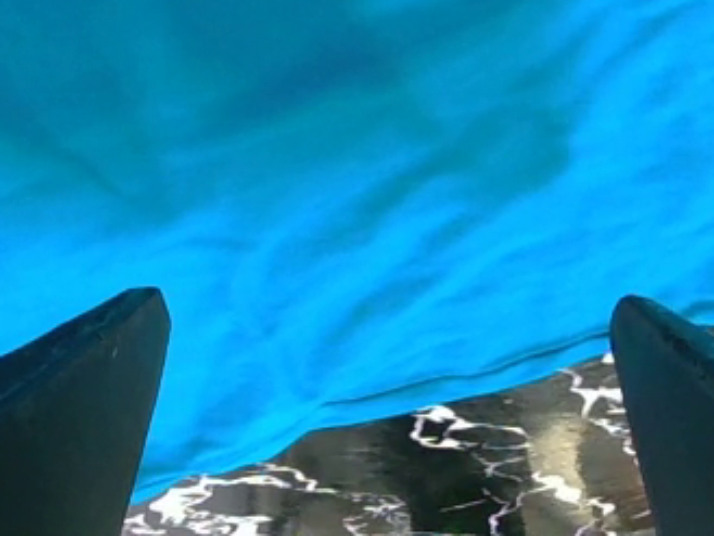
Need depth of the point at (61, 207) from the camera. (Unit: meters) 0.159 m
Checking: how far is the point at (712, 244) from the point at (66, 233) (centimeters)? 13.7 cm
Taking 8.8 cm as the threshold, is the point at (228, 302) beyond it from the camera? Yes
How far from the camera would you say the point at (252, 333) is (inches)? 7.7 in
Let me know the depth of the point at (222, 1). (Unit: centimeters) 12.6 cm
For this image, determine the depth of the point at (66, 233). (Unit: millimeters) 165 mm
